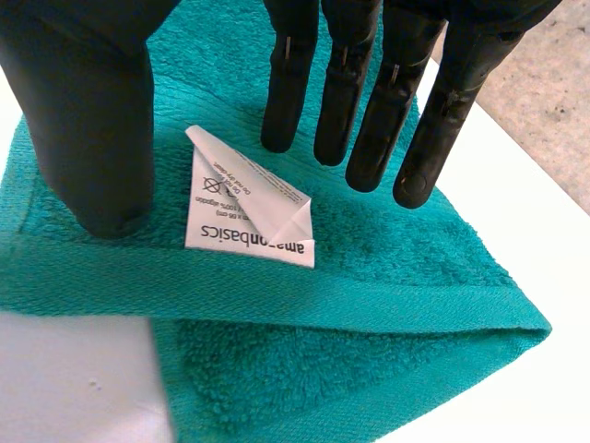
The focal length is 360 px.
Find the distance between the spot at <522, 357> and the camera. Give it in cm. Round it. Approximately 20 cm
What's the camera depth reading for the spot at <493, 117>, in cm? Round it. Approximately 64 cm
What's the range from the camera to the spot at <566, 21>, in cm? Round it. Approximately 55 cm
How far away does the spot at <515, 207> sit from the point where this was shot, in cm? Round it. Approximately 36 cm
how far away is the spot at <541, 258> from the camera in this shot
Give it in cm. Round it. Approximately 31 cm
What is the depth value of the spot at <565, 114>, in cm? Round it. Approximately 58 cm
